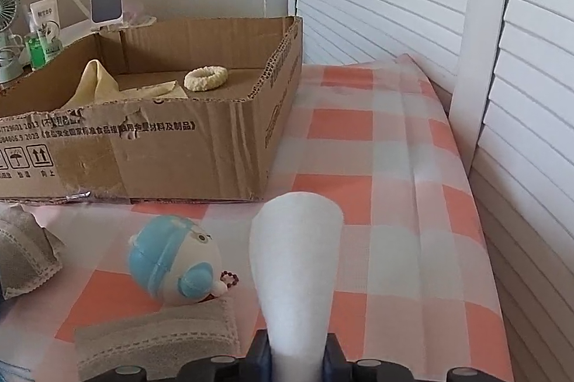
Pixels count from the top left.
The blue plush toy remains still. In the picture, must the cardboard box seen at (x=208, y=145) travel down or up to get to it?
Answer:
down
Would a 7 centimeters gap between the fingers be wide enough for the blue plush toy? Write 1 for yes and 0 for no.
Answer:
1
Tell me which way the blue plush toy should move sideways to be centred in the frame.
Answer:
right
